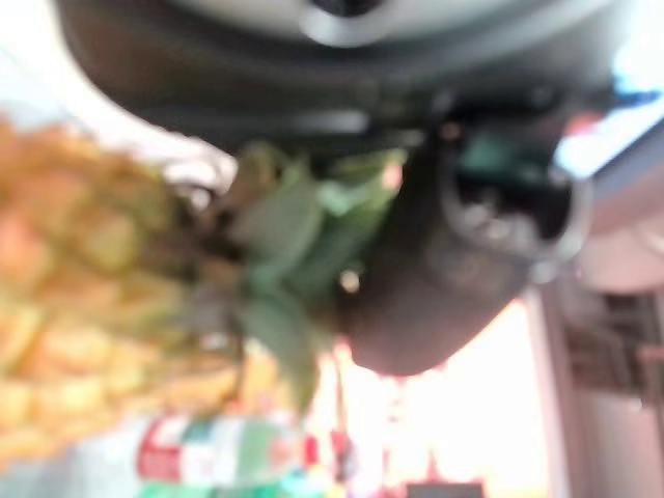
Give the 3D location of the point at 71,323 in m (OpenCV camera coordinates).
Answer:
(-0.073, 0.016, 0.084)

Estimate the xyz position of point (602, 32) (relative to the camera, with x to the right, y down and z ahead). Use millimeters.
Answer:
(64, -57, 77)

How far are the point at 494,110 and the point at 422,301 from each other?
42 mm

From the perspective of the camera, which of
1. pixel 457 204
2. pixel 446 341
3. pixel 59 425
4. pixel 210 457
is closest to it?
pixel 457 204

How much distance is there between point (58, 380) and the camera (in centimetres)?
8.6

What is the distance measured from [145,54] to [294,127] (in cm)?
2.6

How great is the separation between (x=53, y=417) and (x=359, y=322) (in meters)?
0.10

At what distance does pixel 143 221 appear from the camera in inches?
3.30

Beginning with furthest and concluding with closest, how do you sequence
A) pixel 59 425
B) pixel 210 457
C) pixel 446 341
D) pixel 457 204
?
1. pixel 210 457
2. pixel 59 425
3. pixel 446 341
4. pixel 457 204

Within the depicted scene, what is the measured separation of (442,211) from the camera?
0.157 ft

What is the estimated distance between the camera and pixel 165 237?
8.3 cm

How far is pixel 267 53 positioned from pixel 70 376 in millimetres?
100

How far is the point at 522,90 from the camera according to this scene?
82mm

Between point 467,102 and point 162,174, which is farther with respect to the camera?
point 162,174

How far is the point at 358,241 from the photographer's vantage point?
0.09 m

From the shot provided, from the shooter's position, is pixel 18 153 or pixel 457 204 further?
pixel 18 153

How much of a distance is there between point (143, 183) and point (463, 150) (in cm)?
8.6

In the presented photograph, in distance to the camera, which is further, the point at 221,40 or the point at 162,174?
the point at 162,174

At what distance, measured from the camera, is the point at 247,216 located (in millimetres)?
77

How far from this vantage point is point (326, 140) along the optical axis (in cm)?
6.4

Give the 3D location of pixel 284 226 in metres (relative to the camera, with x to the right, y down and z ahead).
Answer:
(-0.015, -0.009, 0.076)

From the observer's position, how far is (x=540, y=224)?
49 mm

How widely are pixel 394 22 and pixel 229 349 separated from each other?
83 mm
